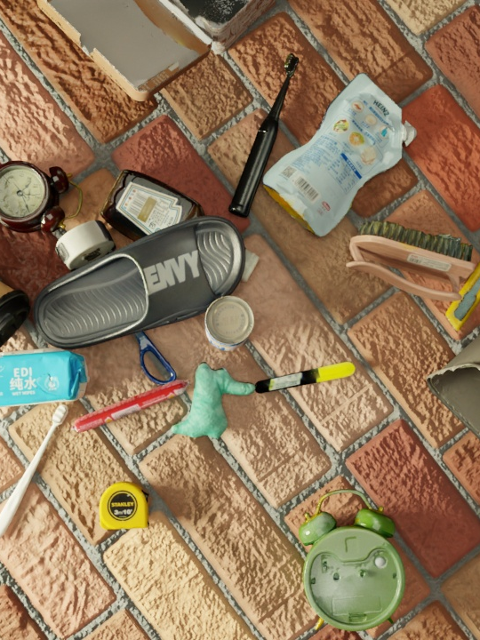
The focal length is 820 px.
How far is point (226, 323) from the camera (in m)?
0.906
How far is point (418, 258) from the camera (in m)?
0.945
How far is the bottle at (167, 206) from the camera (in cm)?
98.6
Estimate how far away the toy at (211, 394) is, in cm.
97.8
